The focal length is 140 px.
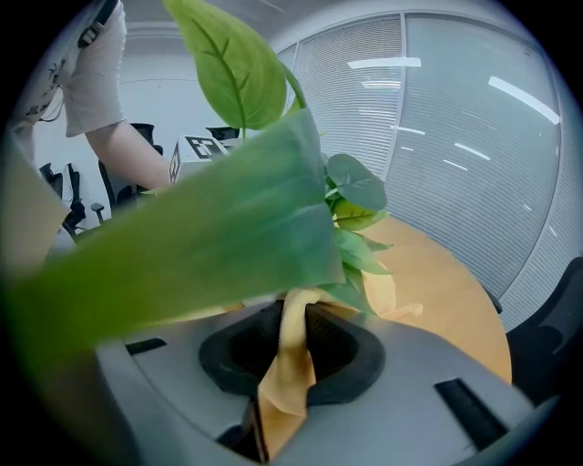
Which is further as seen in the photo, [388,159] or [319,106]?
[319,106]

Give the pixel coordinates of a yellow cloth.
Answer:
(290, 374)

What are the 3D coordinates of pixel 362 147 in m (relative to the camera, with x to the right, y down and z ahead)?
(0.469, -0.583, 0.806)

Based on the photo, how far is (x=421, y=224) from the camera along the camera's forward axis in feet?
2.15

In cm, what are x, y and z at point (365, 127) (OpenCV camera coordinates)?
(48.7, -71.1, 74.1)

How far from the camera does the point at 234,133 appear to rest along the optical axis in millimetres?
1032

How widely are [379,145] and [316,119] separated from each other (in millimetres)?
599

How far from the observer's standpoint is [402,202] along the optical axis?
717 mm

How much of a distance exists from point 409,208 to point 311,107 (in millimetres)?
1146

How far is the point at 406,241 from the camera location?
1.363 feet

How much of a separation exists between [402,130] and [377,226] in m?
0.68

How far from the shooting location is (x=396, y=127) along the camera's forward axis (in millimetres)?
604

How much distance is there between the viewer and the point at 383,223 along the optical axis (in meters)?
0.55

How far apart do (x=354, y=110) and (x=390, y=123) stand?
0.28 meters

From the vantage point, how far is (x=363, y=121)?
73.7cm

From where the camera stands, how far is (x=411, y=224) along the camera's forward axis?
0.70m

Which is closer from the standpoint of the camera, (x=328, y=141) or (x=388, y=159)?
(x=388, y=159)
